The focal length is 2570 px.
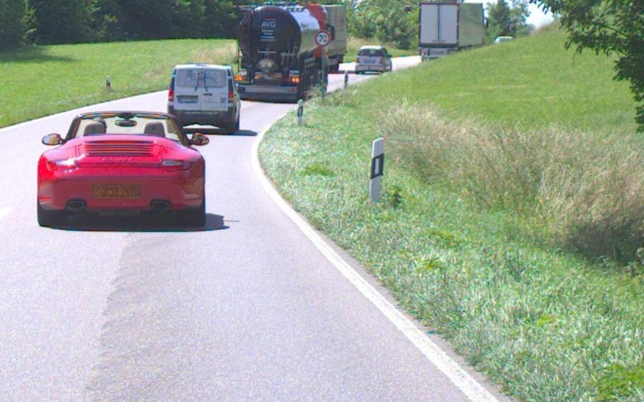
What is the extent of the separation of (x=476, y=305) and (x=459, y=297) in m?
0.56

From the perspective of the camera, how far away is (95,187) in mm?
26494

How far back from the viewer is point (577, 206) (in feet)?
117

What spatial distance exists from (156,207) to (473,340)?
11.6 metres

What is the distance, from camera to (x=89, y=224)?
28.3m

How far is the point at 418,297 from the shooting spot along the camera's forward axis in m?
18.6

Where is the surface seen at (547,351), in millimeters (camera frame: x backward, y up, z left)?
(-13291, -766, -1155)

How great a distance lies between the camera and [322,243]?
2523cm

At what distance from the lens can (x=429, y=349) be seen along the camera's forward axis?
49.6 feet

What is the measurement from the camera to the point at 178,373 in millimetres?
13877

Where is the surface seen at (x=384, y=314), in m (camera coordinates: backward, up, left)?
(-17.49, -0.76, -0.42)

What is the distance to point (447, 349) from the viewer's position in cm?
1514

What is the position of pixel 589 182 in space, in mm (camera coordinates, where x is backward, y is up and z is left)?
(-38009, 280, -3915)

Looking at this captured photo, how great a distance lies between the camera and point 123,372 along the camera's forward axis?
13759 millimetres
